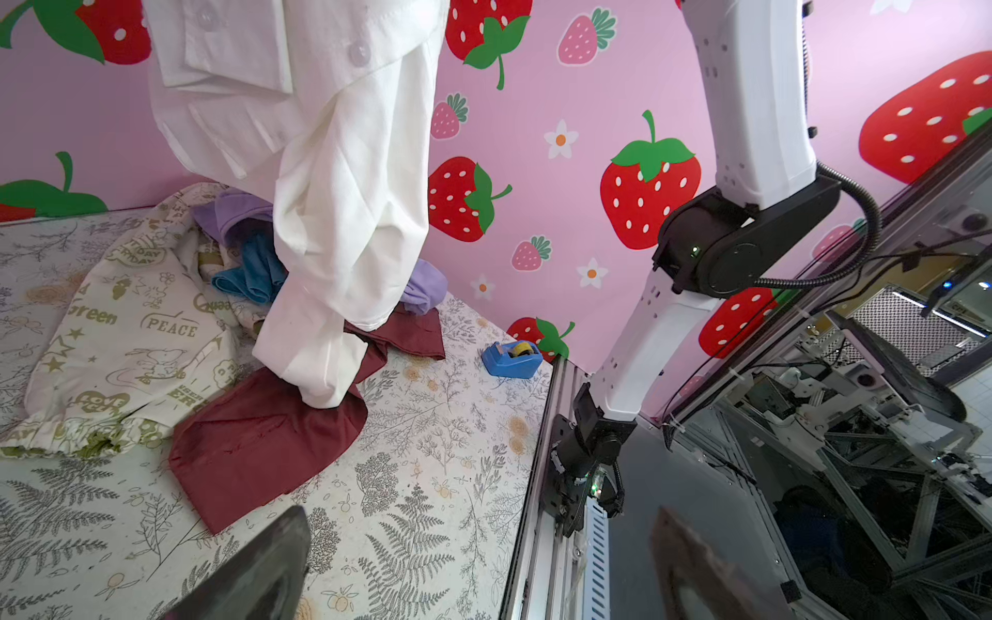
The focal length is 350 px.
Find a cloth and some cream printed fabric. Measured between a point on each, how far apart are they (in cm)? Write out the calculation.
Cloth: at (425, 291), depth ≈ 55.0 cm
Cream printed fabric: at (136, 362), depth ≈ 34.5 cm
Offset across the image ≈ 26.7 cm
Depth offset = 55.0 - 34.5 = 20.5 cm
Total distance = √(offset across the image² + depth offset²) = √(26.7² + 20.5²) = 33.7 cm
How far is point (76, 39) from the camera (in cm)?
39.6
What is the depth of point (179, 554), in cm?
28.2
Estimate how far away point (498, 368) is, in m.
0.638
